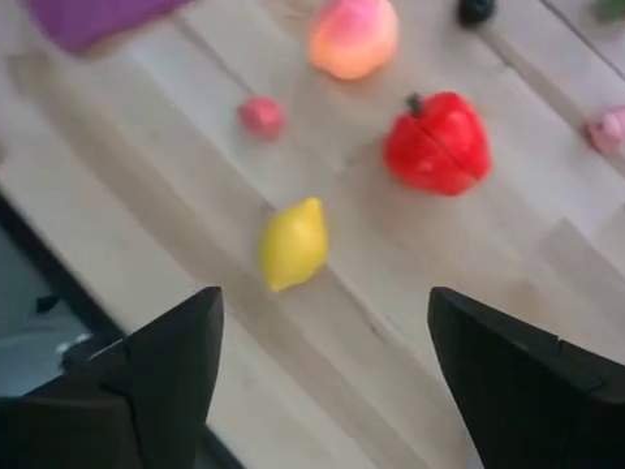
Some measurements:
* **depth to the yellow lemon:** 10 inches
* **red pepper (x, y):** <438, 141>
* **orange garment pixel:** not visible
